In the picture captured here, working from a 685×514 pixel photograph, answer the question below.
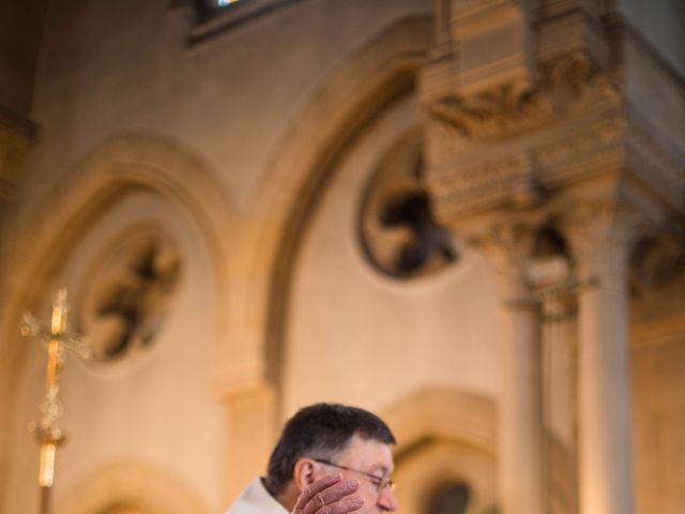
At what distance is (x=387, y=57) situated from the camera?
11.0 m

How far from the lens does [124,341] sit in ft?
42.6

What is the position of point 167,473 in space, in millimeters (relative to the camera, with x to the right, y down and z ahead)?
(-1467, 1816, 11836)

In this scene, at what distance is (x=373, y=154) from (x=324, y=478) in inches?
340

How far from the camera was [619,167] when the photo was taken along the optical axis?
802cm

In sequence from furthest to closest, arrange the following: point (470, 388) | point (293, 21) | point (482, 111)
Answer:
point (293, 21) → point (470, 388) → point (482, 111)

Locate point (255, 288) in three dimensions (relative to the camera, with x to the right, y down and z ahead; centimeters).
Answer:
(-71, 26, 1149)

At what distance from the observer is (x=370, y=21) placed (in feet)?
37.0

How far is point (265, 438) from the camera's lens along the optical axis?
11.0 m

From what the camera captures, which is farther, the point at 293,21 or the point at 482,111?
the point at 293,21

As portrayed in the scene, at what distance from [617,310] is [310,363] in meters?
3.54

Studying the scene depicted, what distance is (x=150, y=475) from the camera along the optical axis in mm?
11945

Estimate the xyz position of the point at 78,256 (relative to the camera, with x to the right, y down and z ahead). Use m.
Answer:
(-2.52, -0.01, 13.51)

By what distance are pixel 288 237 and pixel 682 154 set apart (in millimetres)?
3774

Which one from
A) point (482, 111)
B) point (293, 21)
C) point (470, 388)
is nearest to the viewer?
point (482, 111)

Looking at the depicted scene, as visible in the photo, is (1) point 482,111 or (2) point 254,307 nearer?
(1) point 482,111

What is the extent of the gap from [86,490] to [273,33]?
4300 millimetres

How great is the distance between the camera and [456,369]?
33.0 ft

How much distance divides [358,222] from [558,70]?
3.36 m

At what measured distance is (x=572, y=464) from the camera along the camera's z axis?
9.01 metres

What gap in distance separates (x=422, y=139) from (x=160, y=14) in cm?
353

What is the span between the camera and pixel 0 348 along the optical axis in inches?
529

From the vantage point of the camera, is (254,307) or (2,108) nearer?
(254,307)
